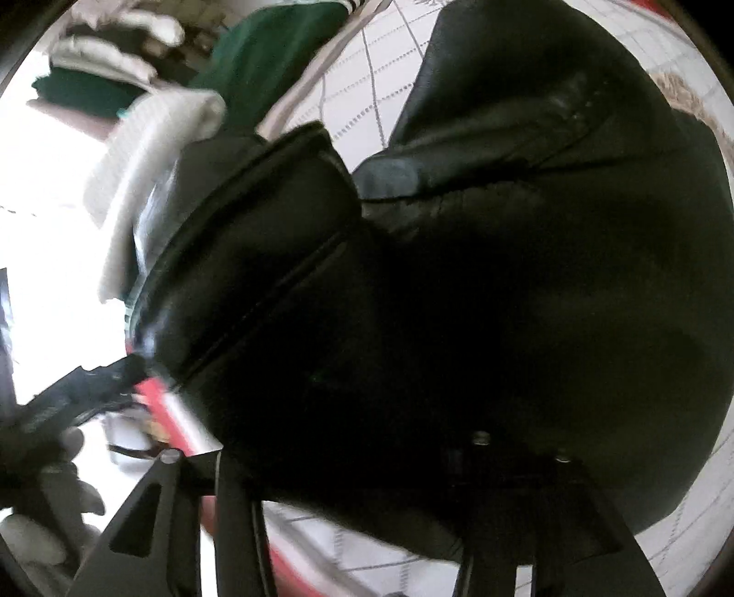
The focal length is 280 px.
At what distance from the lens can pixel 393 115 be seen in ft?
0.523

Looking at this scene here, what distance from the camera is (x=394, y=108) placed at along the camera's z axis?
6.28 inches

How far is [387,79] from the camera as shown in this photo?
6.53 inches

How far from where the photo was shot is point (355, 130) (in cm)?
17.4

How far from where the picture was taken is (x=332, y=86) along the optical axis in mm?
196

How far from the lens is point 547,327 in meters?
0.082

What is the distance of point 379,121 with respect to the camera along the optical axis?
16.5 cm
